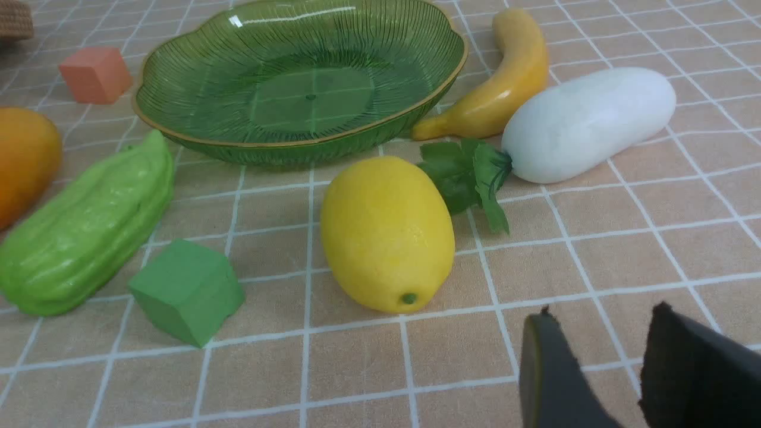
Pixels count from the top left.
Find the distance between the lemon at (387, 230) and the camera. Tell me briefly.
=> The z-distance from the camera to the lemon at (387, 230) is 9.3 inches.
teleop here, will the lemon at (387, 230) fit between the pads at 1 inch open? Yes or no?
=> no
